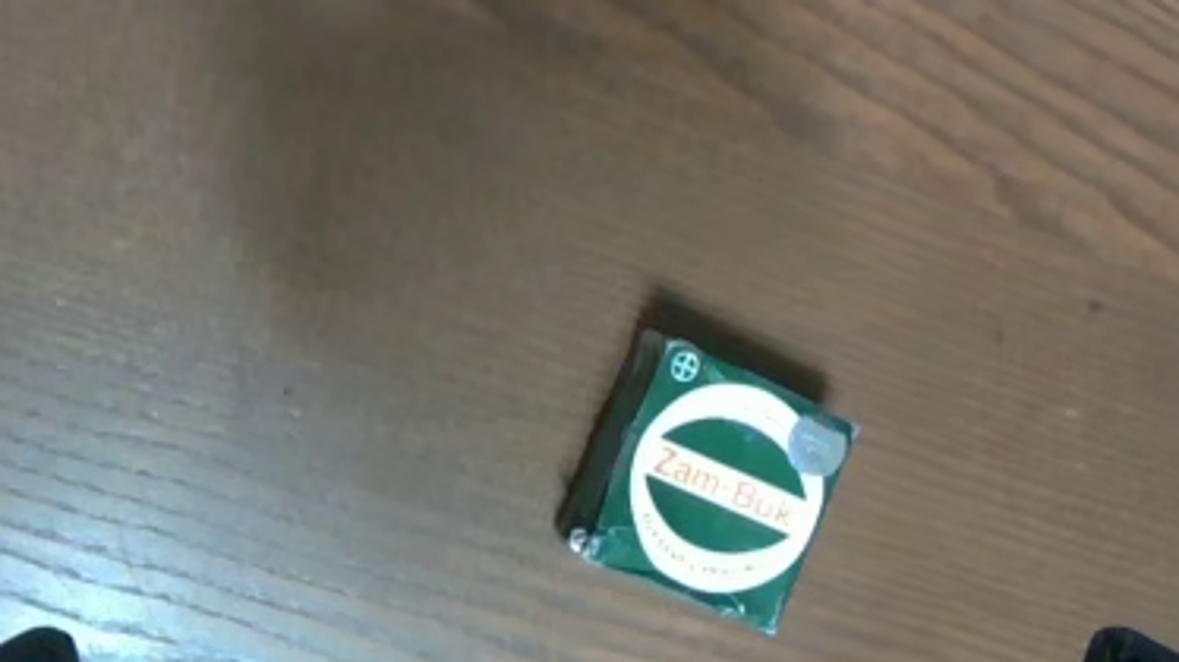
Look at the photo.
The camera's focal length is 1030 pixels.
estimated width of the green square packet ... 2.6 inches
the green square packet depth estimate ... 10.6 inches
